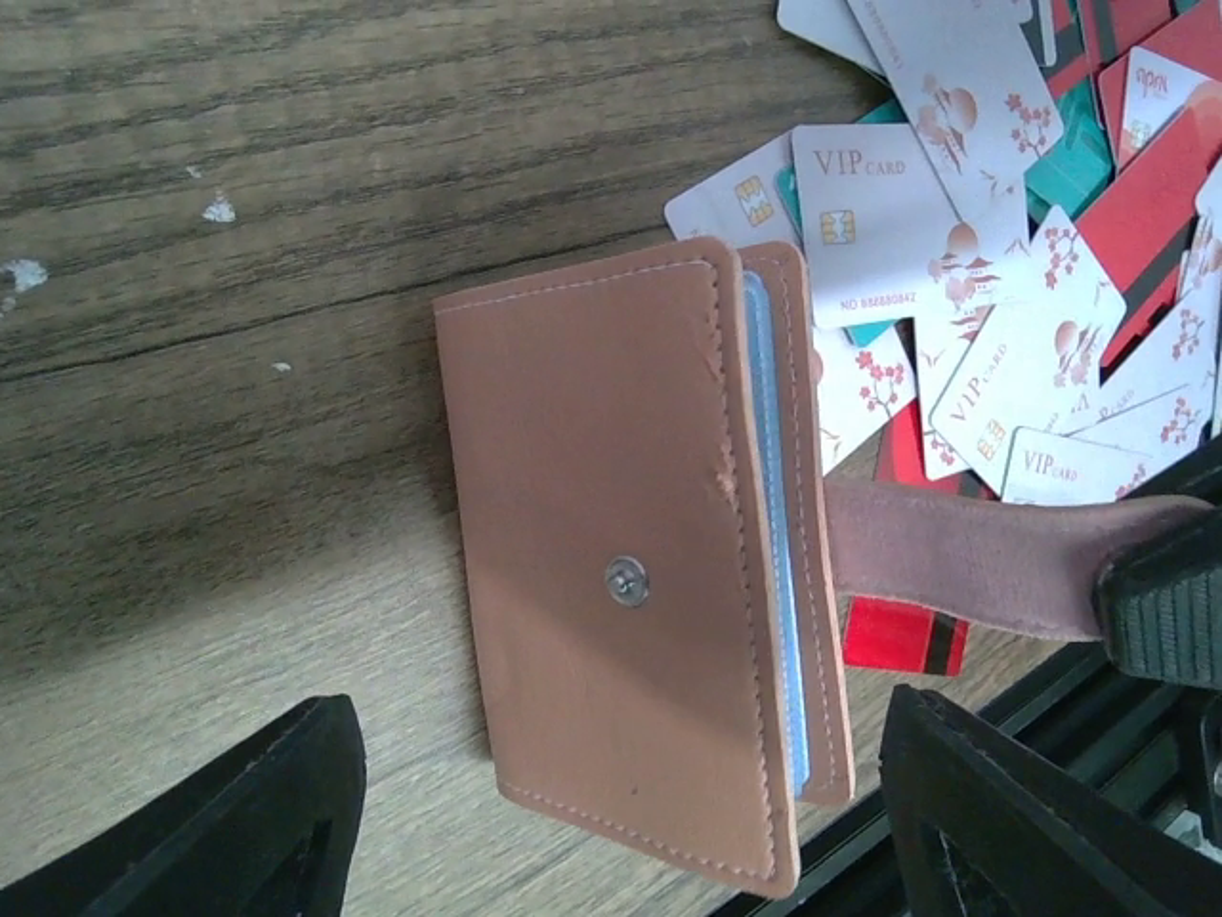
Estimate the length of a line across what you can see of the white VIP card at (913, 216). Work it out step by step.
Actual size ≈ 5.4 cm
Edges: (904, 124), (923, 316)
Apparent size = √((923 − 904)² + (316 − 124)²) = 193 px
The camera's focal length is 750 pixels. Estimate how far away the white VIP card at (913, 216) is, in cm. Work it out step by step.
Depth = focal length × actual size ÷ apparent size = 750 × 5.4 ÷ 193 = 21.0 cm
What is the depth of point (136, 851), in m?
0.057
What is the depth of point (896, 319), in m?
0.216
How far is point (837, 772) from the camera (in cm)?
13.4
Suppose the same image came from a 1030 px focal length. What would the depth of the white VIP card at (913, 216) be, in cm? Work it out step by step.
Depth = focal length × actual size ÷ apparent size = 1030 × 5.4 ÷ 193 = 28.8 cm
